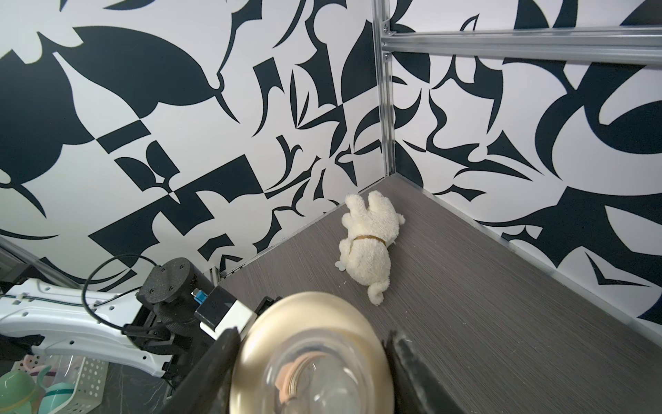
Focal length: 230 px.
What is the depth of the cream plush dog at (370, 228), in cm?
58.0
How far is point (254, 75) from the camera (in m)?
0.565
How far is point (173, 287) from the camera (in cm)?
25.8
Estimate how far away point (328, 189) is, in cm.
84.4
